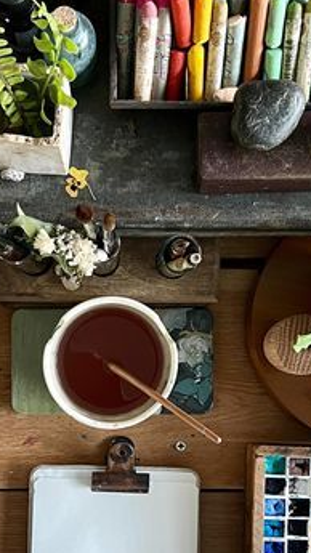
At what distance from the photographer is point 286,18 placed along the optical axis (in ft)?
3.02

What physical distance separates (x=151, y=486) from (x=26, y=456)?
14 centimetres

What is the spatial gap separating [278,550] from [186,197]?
0.36m

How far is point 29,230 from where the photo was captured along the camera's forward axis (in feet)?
2.94

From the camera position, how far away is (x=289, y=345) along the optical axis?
1.01m

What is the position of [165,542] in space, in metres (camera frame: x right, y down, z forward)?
(0.01, 0.27, 1.03)

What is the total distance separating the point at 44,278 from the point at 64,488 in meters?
0.22

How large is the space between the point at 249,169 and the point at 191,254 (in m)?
0.11

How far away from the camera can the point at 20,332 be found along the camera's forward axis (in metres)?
1.07

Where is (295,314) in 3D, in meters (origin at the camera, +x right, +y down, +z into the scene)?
(0.14, 0.04, 1.04)

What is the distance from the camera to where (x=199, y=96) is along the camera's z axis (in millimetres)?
946

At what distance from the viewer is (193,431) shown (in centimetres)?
106

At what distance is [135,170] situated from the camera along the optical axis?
0.96m

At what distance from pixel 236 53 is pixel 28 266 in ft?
0.95

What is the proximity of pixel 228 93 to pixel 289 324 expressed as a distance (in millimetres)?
236

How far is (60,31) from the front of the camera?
2.80 ft

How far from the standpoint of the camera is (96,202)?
954 millimetres

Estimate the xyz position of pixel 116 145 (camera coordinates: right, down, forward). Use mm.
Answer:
(-37, -122, 967)
